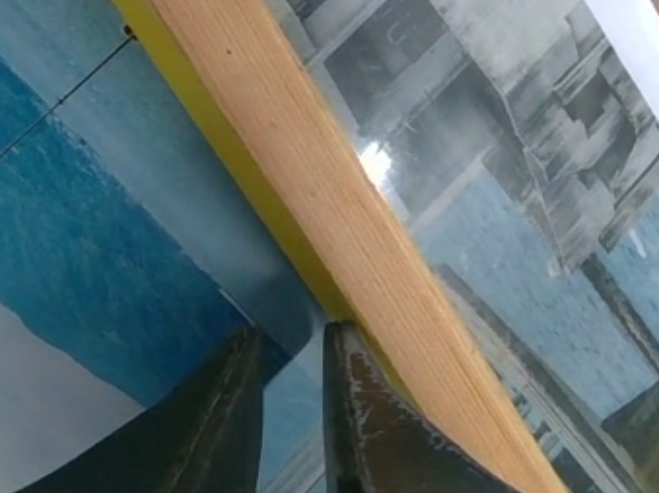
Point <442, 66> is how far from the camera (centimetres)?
Estimated at 16.1 centimetres.
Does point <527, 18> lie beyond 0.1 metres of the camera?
yes
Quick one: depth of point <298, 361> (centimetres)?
I'd say 16.0 centimetres.
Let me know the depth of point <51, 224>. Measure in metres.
I'd say 0.137 metres.
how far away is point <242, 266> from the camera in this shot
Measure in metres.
0.151 metres.
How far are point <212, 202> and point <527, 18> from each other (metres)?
About 0.074 metres apart.
